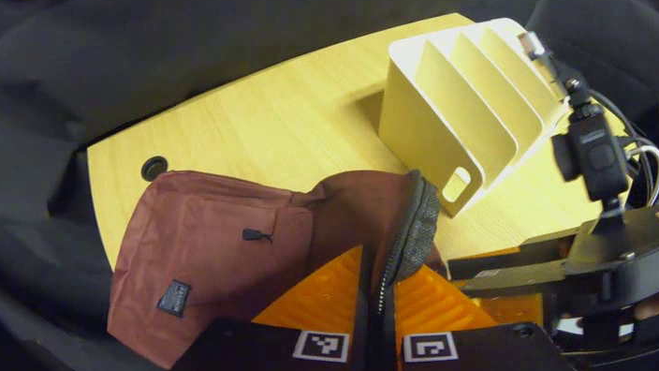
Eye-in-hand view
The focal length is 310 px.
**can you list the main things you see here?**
there's a reddish-brown backpack, a white slotted organizer, a light wood table, orange gripper fingers, and another robot arm or gripper on the right.

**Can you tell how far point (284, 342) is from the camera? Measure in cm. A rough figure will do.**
8cm

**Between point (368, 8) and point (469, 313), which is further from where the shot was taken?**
point (368, 8)

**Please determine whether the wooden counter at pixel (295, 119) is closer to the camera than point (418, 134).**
no

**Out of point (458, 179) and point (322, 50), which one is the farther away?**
point (322, 50)

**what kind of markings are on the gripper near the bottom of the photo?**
black and white square tags

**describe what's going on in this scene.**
a gripper with orange fingers is at the zippered edge of a reddish-brown bag on a light wood table. a white slotted organizer stands toward the back, and dark cloth surrounds the table. another piece of black gripper-like equipment with cables reaches in from the right.

